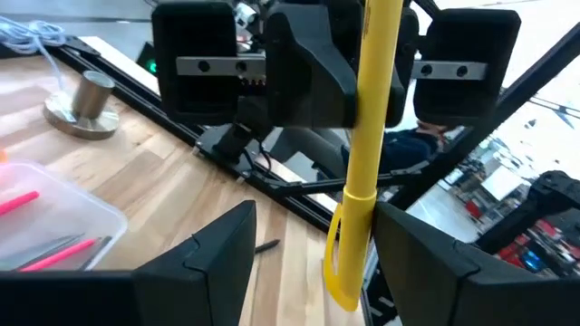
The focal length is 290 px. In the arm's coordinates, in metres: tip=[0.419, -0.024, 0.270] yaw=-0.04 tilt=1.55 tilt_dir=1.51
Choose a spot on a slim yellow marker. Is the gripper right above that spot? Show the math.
Slim yellow marker: pixel (353, 213)
Spot straight below the gripper: (319, 216)
Gap right in the image ≈ 0.006 m
Gap up in the image ≈ -0.006 m
Image right, in the arm's axes = (cos(yaw), sin(yaw)) = (cos(-0.04), sin(-0.04)) = (0.999, -0.040)
Image up, in the arm's axes = (-sin(yaw), cos(yaw)) = (0.040, 0.999)
Move = gap right * image right + gap up * image up = 0.006 * (0.999, -0.040) + (-0.006) * (0.040, 0.999) = (0.006, -0.006) m
New position = tip + move = (0.419, -0.024) + (0.006, -0.006) = (0.425, -0.030) m
Length of the move = sqrt(0.006^2 + (-0.006)^2) = 0.008 m
Lined up (within 0.02 m)? 0.008 < 0.02, so yes
